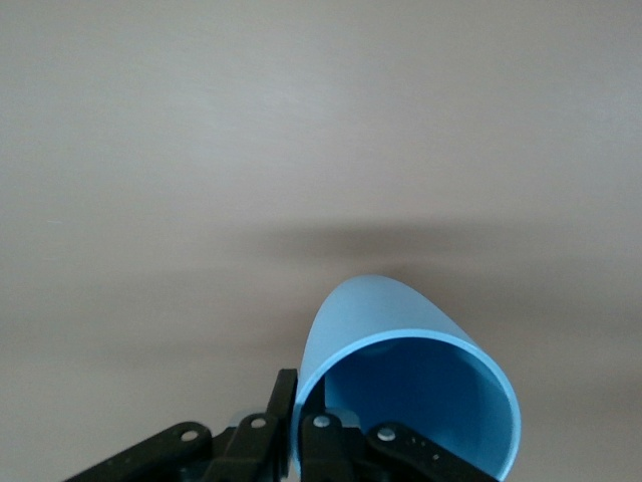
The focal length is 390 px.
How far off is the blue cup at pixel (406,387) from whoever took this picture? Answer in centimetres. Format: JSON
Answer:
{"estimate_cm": 21.5}
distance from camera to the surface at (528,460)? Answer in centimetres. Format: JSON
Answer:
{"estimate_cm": 38.8}
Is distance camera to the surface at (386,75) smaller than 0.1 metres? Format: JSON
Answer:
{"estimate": false}
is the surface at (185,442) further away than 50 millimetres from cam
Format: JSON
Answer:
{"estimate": true}
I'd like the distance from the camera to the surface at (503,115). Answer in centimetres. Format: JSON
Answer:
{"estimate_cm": 32.2}
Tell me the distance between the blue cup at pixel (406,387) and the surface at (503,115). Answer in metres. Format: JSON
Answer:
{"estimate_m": 0.238}
